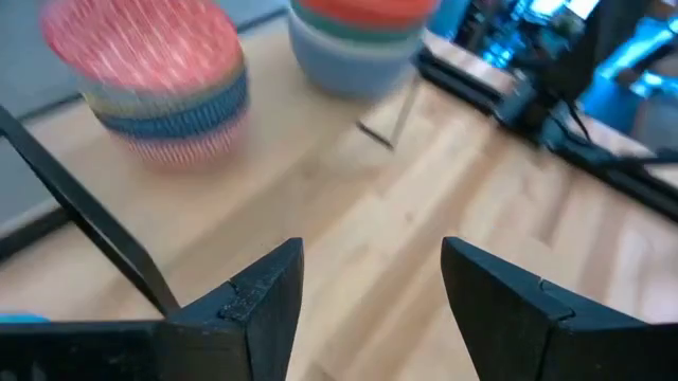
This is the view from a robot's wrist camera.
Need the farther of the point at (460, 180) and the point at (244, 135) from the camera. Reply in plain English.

My answer is the point at (460, 180).

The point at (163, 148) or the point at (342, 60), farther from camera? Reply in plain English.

Probably the point at (342, 60).

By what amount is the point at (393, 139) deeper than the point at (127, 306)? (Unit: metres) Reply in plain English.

Roughly 0.244 metres farther from the camera.

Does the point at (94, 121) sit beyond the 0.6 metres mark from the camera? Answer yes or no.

no

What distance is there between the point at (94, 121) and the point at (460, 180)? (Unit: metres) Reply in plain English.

Estimated: 0.507 metres.

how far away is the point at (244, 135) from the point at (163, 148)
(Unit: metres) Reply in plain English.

I'd say 0.097 metres.

